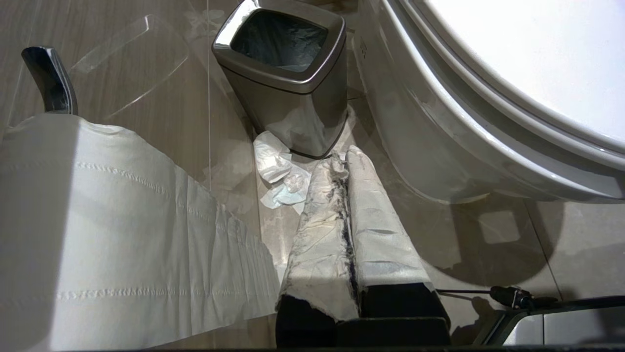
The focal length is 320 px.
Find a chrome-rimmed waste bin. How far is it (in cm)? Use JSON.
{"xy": [288, 74], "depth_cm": 52.7}
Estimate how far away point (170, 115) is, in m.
0.376
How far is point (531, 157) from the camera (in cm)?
32.9
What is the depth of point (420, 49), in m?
0.387
